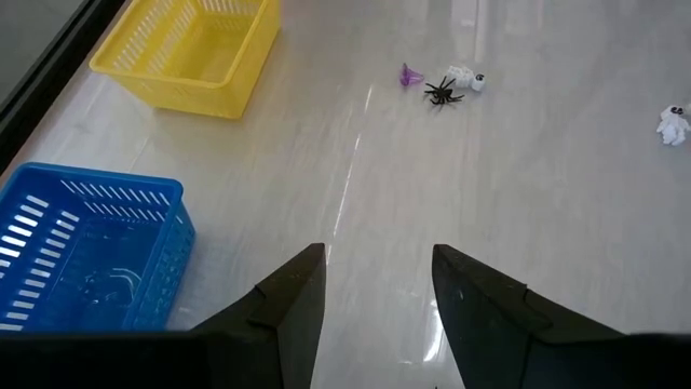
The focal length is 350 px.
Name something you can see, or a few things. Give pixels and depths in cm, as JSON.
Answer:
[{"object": "tabletop", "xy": [518, 205], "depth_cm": 26.5}, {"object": "yellow basket", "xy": [189, 54], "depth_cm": 34.0}]

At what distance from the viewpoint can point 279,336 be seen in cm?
5.8

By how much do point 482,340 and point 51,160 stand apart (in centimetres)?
36.6

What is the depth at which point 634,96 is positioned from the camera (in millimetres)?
304

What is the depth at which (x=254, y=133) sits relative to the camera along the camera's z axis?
0.30 metres

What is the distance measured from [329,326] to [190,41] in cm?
30.4

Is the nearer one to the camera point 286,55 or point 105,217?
point 105,217

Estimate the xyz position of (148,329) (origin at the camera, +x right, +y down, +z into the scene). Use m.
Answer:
(-0.122, 0.080, 0.211)

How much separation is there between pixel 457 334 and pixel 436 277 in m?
0.02

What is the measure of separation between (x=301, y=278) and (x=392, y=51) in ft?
1.01

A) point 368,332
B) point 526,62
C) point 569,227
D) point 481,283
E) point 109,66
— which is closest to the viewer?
point 481,283

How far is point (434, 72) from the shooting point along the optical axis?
1.061 ft

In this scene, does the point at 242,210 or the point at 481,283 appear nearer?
the point at 481,283

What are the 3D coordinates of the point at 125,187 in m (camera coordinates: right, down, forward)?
(-0.146, -0.007, 0.227)

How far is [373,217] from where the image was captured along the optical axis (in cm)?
26.5

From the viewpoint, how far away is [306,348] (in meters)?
0.08

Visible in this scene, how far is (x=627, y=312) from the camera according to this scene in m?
0.23

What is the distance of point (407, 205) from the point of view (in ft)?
0.88
